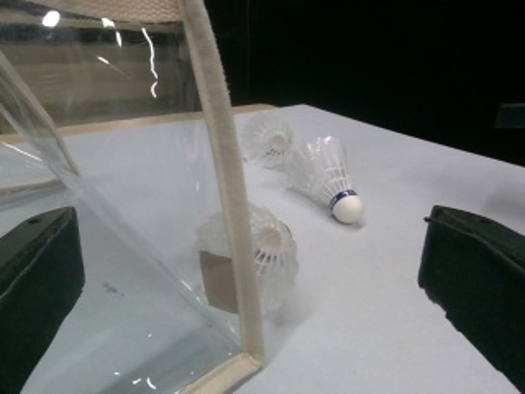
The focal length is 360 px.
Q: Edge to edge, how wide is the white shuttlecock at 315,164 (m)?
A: Roughly 0.046 m.
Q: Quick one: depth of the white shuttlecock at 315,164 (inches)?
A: About 12.9 in from the camera.
